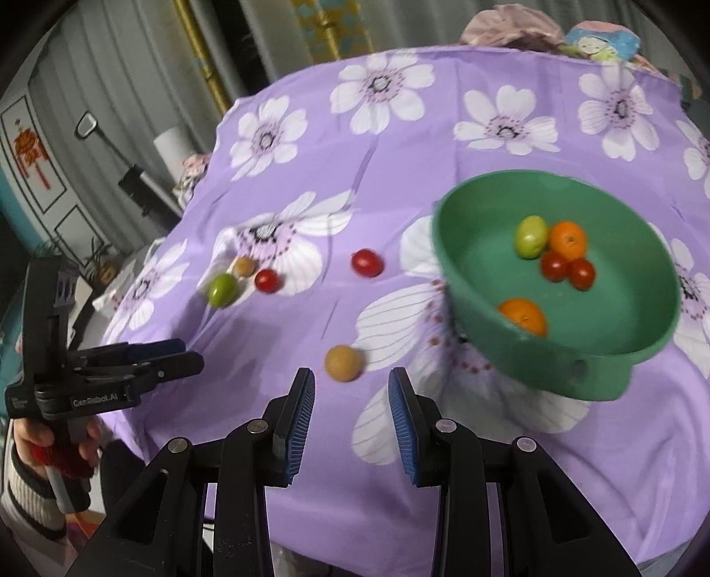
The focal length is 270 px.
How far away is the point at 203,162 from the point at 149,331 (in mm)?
663

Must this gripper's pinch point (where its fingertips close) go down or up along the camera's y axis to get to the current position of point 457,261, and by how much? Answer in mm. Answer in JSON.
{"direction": "up", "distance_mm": 73}

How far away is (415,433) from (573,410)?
0.147 meters

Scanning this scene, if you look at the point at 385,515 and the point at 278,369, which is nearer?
the point at 385,515

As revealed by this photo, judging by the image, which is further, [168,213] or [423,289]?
[168,213]

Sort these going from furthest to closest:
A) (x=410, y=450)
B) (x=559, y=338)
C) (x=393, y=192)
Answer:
(x=393, y=192), (x=559, y=338), (x=410, y=450)

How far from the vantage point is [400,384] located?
0.338 ft

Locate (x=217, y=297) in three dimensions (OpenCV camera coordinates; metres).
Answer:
(-0.158, -0.008, 0.290)

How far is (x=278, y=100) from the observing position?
54.9 cm

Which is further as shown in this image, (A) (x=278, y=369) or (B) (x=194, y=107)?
(B) (x=194, y=107)

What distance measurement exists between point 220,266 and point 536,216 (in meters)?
0.375

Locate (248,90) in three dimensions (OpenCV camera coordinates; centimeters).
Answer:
(-44.9, -91.0, 83.5)

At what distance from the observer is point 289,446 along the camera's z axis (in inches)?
2.91

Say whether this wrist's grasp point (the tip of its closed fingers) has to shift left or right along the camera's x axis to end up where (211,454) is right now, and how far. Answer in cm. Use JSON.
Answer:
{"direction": "left", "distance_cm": 4.6}

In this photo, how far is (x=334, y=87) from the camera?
50.2 cm

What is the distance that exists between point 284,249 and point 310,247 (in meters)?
0.039

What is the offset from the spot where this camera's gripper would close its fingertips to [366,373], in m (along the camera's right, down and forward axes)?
(0.009, 0.015, 0.072)

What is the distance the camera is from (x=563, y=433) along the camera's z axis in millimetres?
126

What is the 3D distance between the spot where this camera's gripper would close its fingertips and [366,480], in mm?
69

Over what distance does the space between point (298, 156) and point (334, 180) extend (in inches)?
8.36

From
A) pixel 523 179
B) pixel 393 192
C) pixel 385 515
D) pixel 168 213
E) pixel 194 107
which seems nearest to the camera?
pixel 385 515

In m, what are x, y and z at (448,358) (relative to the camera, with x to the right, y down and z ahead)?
(0.060, 0.034, 0.164)

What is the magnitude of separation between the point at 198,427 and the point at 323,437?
122 mm

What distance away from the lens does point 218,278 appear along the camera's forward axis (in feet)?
0.977

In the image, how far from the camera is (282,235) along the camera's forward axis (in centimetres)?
33.2

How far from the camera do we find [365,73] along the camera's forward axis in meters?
0.470

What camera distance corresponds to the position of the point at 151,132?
96.0 cm
